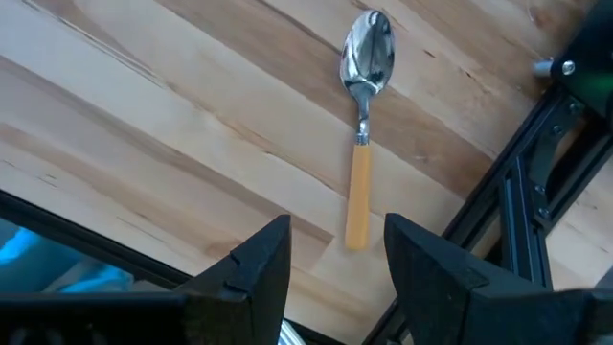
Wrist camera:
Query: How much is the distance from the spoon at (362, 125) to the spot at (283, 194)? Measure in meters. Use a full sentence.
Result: The spoon at (362, 125) and the spot at (283, 194) are 0.087m apart.
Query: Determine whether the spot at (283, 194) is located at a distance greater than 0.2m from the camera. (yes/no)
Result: Yes
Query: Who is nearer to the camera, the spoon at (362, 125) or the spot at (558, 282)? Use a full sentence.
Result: Looking at the spoon at (362, 125) and the spot at (558, 282), what sits nearer the lens is the spoon at (362, 125).
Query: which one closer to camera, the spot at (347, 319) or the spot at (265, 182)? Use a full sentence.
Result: Looking at the spot at (347, 319) and the spot at (265, 182), the camera sits closer to the spot at (265, 182).
